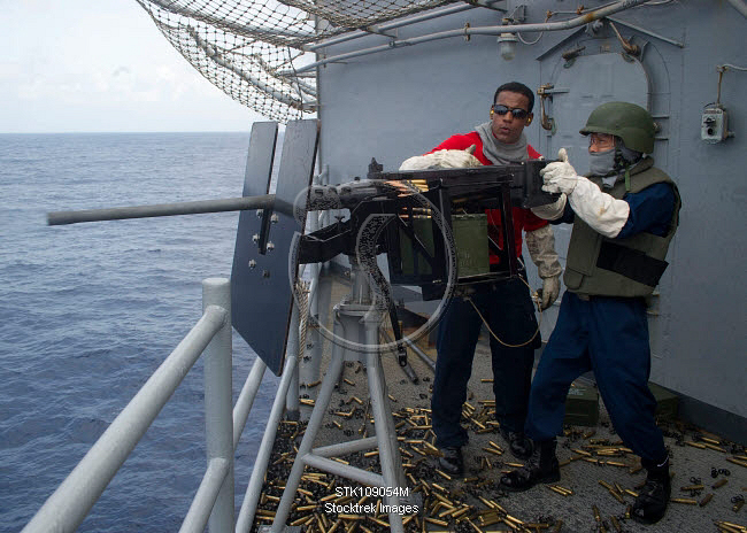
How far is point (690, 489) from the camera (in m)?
3.600
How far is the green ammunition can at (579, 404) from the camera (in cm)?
436.3
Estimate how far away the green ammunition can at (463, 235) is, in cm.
270.7
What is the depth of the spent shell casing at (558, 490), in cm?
360.6
